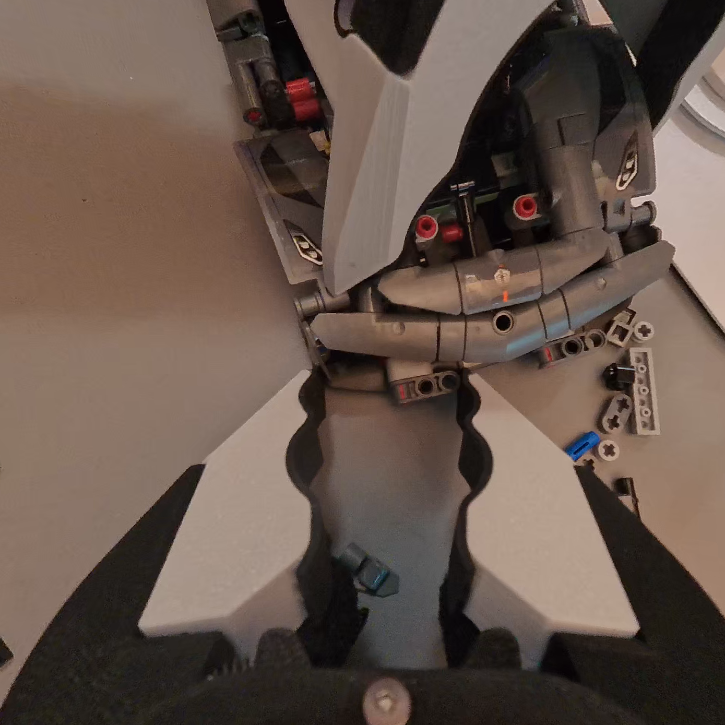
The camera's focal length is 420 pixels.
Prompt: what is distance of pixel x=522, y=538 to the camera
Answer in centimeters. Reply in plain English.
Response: Its depth is about 7.0 centimeters.

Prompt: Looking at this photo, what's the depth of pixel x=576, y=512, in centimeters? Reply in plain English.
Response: The camera is 7.5 centimeters from pixel x=576, y=512.

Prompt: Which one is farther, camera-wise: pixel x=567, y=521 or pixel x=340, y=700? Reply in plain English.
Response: pixel x=567, y=521

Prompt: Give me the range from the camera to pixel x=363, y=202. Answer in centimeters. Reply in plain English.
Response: Its depth is about 9.6 centimeters.

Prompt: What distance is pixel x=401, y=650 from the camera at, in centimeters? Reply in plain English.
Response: It's 12.6 centimeters away.

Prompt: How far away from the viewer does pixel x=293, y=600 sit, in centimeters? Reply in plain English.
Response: The depth is 6.6 centimeters.

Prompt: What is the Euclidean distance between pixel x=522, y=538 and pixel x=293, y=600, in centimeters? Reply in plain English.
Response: Best guess: 4.1 centimeters.

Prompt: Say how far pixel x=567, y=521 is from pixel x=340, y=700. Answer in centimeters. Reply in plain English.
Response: Around 5.1 centimeters, point to point.

